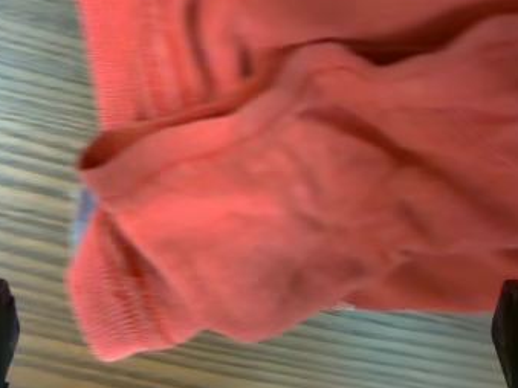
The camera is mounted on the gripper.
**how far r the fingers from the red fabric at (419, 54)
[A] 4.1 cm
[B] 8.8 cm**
[B]

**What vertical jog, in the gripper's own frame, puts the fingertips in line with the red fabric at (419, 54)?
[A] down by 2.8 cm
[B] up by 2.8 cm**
[B]

